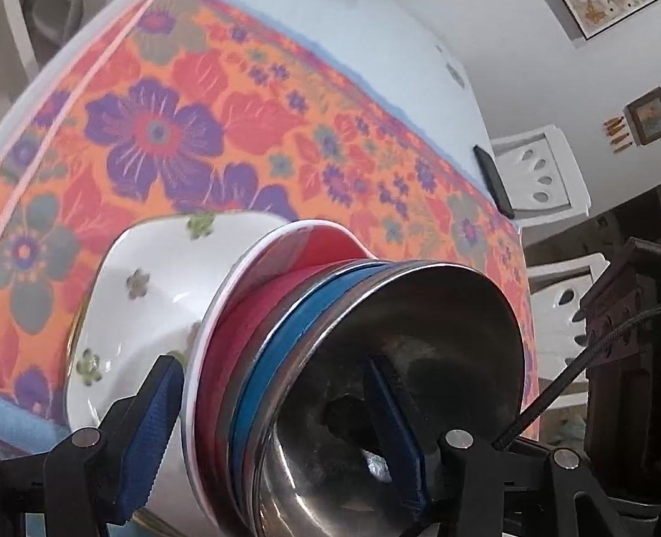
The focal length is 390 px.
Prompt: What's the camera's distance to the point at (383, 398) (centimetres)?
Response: ~10.0 cm

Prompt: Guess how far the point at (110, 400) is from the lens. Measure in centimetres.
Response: ~14.9 cm

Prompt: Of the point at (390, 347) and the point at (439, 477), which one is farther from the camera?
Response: the point at (390, 347)

